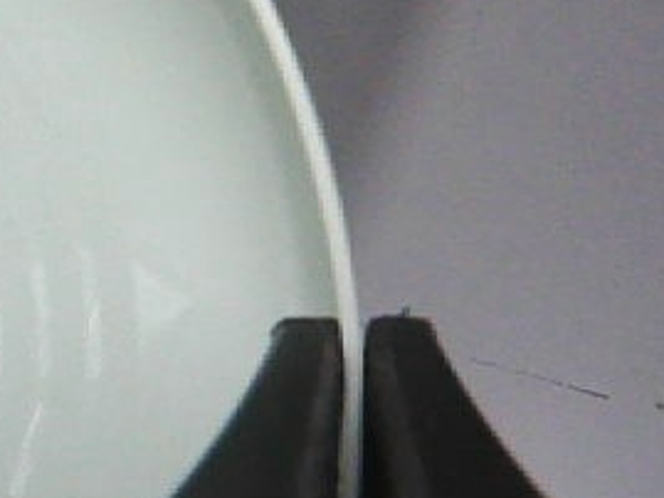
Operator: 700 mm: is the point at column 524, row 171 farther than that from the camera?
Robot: Yep
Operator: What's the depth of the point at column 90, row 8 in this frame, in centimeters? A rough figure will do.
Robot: Maybe 15 cm.
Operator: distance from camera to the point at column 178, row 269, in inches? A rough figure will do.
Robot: 6 in, roughly.
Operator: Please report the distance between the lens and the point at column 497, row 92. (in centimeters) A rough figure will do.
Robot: Its depth is about 163 cm.
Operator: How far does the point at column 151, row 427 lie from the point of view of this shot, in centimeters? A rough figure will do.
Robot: It's roughly 15 cm from the lens.
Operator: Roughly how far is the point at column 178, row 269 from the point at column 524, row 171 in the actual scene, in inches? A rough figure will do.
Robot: That's roughly 56 in.
